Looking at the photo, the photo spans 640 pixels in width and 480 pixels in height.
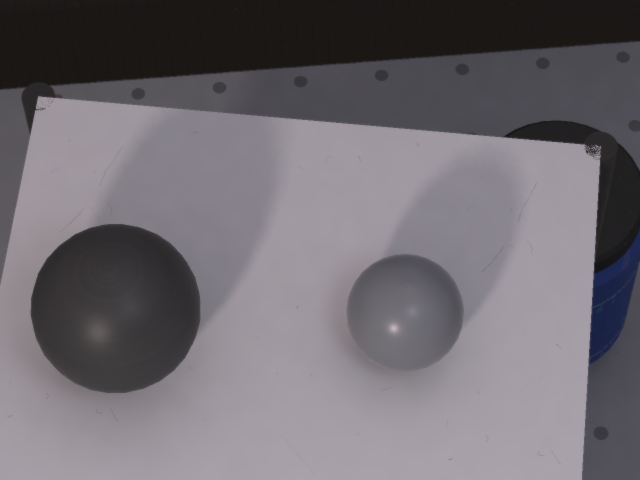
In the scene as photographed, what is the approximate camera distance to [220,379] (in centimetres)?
77.1

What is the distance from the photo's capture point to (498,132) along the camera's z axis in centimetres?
122.4

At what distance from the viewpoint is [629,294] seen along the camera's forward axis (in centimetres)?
111.9

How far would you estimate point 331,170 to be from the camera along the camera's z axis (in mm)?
811

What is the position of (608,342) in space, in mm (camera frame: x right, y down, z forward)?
(147, 52, 1142)

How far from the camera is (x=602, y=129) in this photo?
122.4 centimetres

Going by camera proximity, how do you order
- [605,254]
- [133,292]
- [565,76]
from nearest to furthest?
1. [133,292]
2. [605,254]
3. [565,76]

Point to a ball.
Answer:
[405,312]

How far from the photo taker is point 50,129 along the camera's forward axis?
2.690 feet

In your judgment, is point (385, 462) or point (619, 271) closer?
point (385, 462)

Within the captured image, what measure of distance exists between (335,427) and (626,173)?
35.7 centimetres

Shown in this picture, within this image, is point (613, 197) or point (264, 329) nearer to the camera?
point (264, 329)

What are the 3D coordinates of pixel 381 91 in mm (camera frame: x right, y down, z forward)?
(34, -82, 1237)

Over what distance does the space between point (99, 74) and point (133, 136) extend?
24.83 inches

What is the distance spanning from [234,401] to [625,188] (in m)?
0.36

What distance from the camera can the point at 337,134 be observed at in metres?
0.82

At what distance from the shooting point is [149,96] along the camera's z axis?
123.7 cm

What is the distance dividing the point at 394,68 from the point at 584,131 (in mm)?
185
